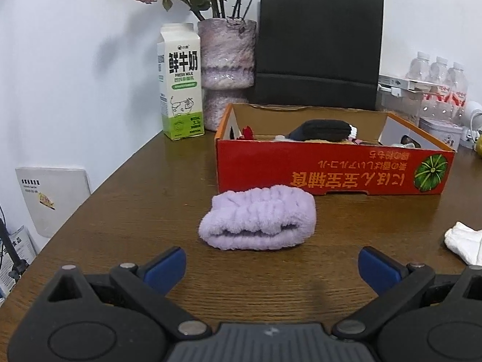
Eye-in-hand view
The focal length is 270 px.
Which object, the rolled lilac towel @ (258, 220) or the black paper bag @ (319, 49), has the smaller real-world dimensions? the rolled lilac towel
right or left: to end up in the horizontal centre of the frame, which way does the black pouch move? left
Express, in the camera's frame, the shift needed to bring the red cardboard box @ (332, 165) to the location of the rolled lilac towel @ (258, 220): left/right, up/down, forward/back. left: 8.1 cm / down: 5.0 cm / back: 9.3 cm
To reach the rolled lilac towel @ (258, 220), which way would the milk carton @ (181, 82) need to slide across the image, right or left? right
left or right: which way should the black paper bag @ (319, 49) move to be centred horizontally in the shot? left
Is the black pouch farther from the camera or closer to it than the rolled lilac towel @ (258, 220)? farther
can you tell me if the rolled lilac towel @ (258, 220) is down or up from the milk carton @ (181, 82) in the picture? down
Which direction on screen, down or up, brings the black paper bag @ (319, 49) to the red cardboard box @ (332, 165)? down
